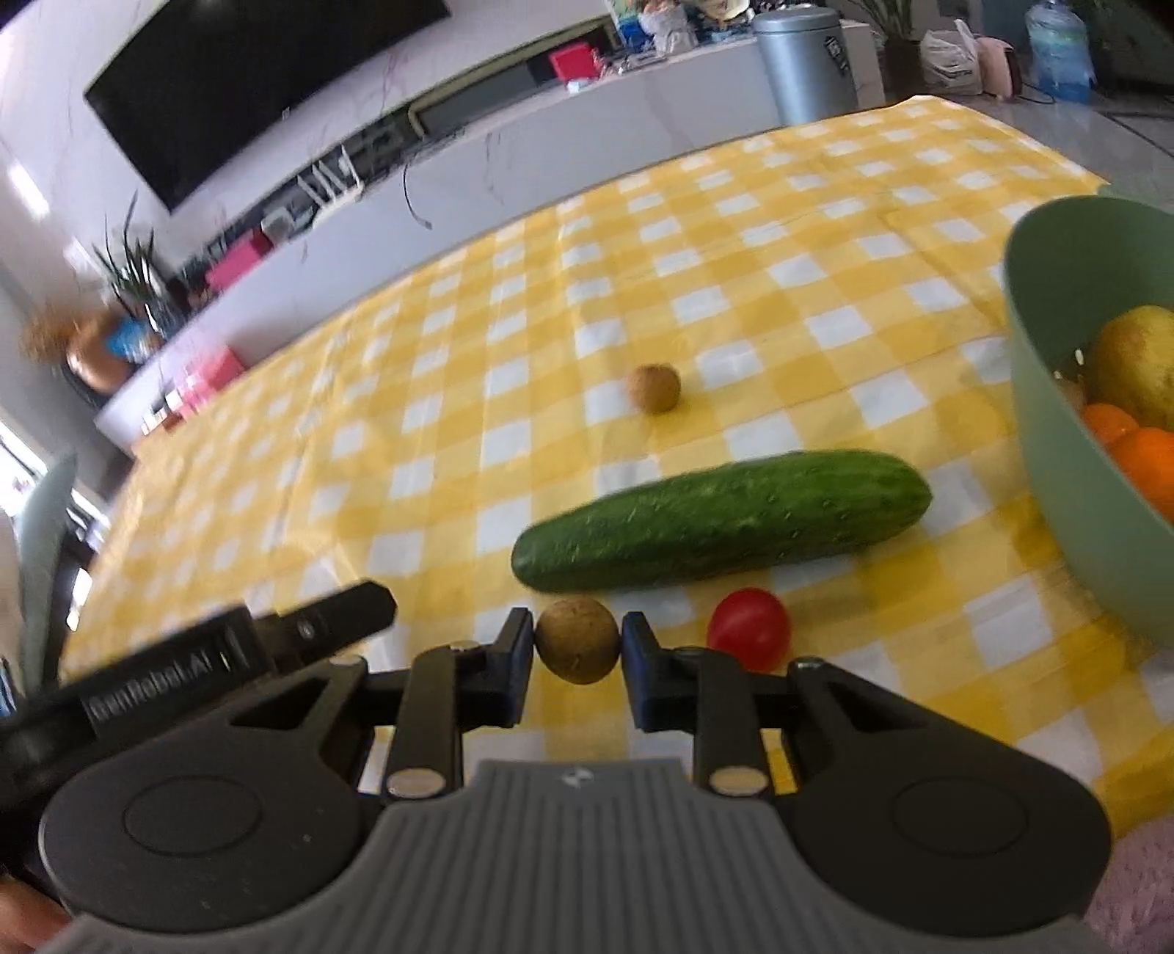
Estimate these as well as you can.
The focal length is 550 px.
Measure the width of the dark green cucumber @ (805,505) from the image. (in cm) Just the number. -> 3.5
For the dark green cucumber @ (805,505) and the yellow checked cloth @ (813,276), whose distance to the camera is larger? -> yellow checked cloth
